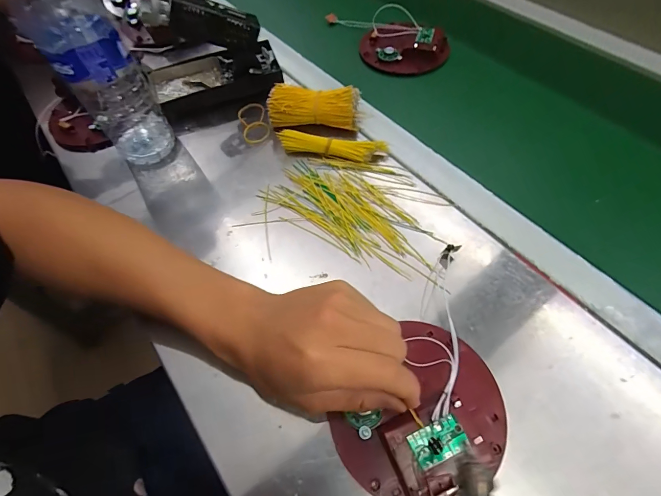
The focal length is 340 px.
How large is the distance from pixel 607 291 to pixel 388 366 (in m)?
0.216

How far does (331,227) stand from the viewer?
1.090 ft

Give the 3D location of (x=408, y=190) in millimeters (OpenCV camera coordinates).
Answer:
(80, -59, 352)

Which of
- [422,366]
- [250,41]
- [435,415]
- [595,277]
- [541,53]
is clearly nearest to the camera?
[435,415]

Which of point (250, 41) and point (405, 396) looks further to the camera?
point (250, 41)

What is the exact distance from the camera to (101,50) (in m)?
0.296

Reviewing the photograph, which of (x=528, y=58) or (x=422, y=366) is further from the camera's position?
(x=528, y=58)

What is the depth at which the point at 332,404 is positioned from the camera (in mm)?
219

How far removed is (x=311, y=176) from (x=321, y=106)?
0.085 metres

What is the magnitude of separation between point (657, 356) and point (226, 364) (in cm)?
32.3

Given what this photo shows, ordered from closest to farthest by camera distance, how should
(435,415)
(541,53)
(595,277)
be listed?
(435,415)
(595,277)
(541,53)

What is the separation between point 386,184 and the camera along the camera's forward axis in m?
0.356

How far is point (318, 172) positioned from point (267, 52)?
0.210m

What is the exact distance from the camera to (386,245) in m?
0.319

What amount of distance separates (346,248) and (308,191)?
0.079 m

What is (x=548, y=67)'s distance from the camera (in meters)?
0.670

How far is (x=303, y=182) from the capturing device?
36.1 centimetres

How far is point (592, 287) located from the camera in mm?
284

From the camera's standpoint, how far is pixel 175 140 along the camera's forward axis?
411 millimetres

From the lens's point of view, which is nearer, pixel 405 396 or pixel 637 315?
pixel 405 396

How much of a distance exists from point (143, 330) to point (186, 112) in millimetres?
279

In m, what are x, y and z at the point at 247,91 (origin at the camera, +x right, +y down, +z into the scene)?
(-0.104, -0.197, 0.427)

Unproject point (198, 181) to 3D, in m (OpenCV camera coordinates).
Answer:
(-0.170, -0.085, 0.435)
